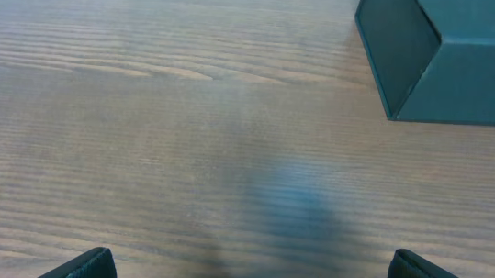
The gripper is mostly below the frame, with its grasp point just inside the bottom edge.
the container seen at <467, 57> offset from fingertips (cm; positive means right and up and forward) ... (+15.9, +4.4, +15.4)
